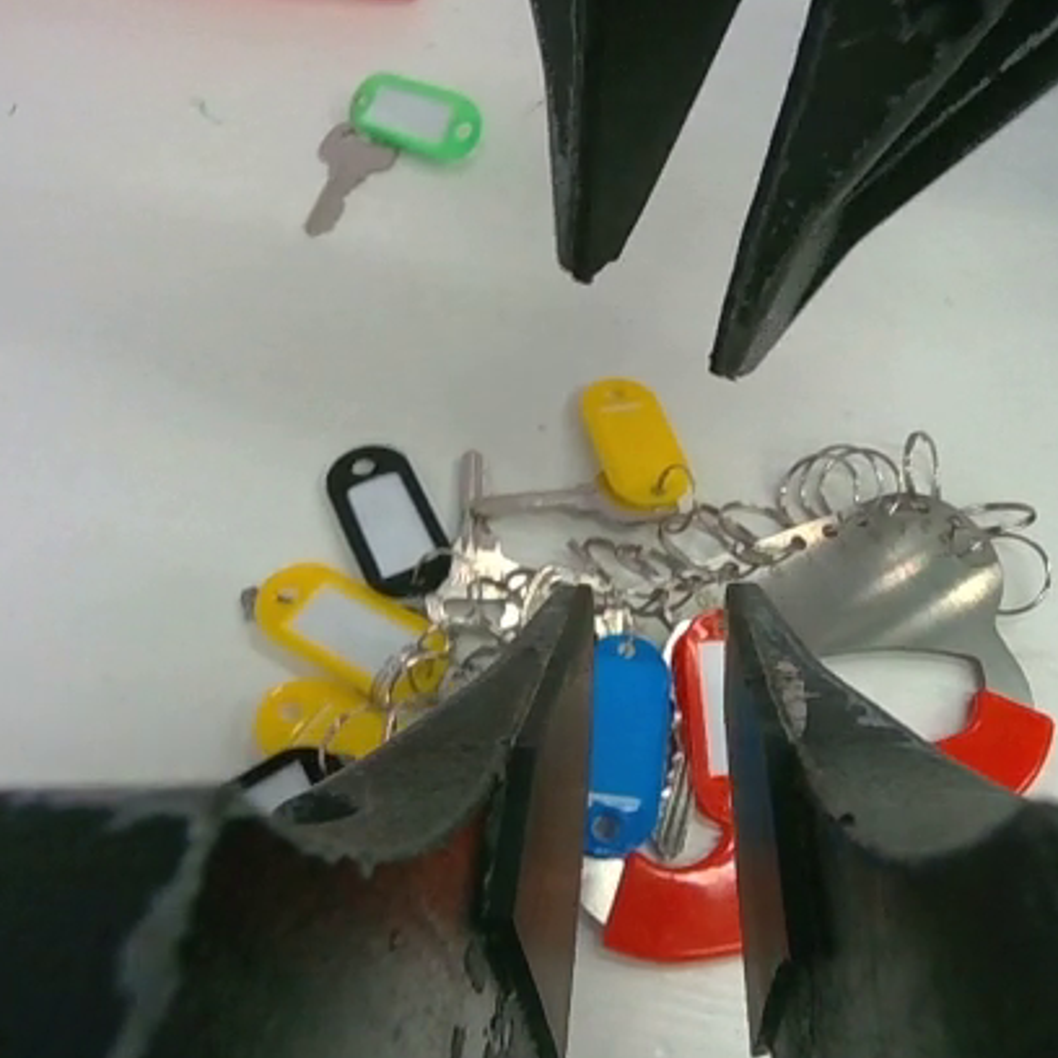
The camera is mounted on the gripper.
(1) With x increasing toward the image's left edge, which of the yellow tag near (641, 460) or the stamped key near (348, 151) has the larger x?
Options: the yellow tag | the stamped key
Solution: the stamped key
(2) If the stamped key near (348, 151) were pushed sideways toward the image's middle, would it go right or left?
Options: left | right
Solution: right
